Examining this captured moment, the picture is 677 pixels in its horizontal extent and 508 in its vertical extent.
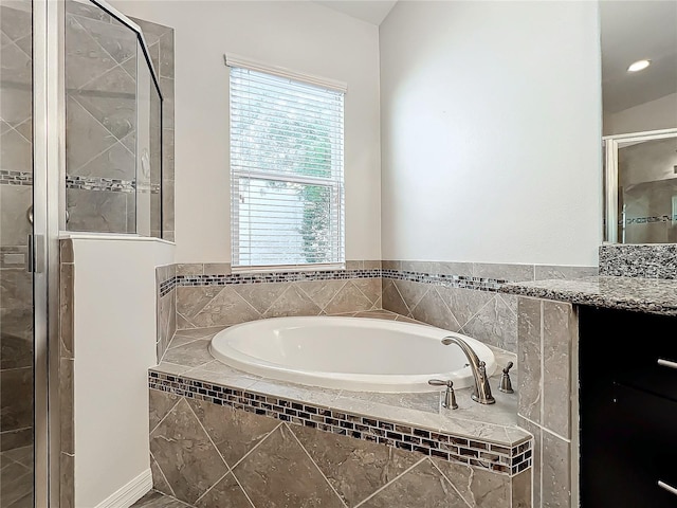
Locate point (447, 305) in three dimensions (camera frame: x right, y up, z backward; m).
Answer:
(0.67, -0.31, -2.20)

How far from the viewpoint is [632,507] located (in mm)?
793

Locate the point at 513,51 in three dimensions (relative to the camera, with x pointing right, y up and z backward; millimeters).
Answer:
(846, 979, -1746)

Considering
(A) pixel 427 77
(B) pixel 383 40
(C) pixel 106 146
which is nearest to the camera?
(C) pixel 106 146

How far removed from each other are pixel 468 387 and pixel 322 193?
74.0 inches

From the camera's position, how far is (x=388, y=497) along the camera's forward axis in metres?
1.08

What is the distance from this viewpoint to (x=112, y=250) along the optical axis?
1450mm

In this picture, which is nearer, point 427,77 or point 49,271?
point 49,271

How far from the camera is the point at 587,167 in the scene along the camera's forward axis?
4.68 ft

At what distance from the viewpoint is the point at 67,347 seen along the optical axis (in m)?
1.33

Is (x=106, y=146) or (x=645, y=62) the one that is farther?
(x=106, y=146)

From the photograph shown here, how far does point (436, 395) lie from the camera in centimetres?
125

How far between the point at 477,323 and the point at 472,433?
3.47ft

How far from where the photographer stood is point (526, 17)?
5.50 feet

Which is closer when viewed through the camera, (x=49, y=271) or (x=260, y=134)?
(x=49, y=271)

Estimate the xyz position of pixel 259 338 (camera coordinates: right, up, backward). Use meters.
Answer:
(-0.48, -0.51, -2.18)

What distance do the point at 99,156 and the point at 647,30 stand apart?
7.94ft

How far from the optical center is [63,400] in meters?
1.32

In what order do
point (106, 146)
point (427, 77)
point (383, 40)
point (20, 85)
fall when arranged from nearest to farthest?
point (20, 85)
point (106, 146)
point (427, 77)
point (383, 40)

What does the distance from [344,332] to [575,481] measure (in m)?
1.49

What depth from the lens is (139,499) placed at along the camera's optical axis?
144 centimetres

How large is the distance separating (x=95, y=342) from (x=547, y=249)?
6.23 ft

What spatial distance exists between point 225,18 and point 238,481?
2.71m
